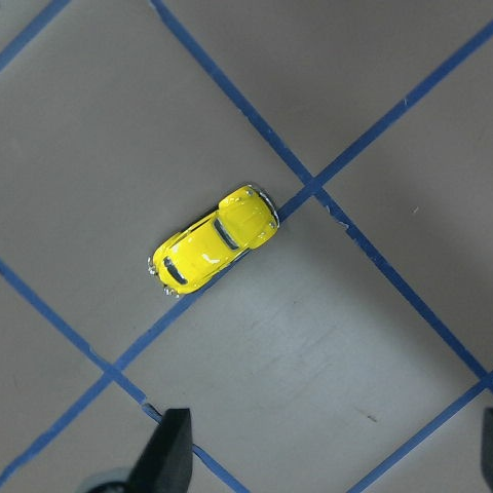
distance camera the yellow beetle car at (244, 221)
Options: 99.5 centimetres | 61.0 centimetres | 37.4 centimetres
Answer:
37.4 centimetres
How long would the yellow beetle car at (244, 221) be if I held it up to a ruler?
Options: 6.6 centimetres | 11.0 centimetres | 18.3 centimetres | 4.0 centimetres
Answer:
11.0 centimetres
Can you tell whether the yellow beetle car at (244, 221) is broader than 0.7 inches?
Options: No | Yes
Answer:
Yes
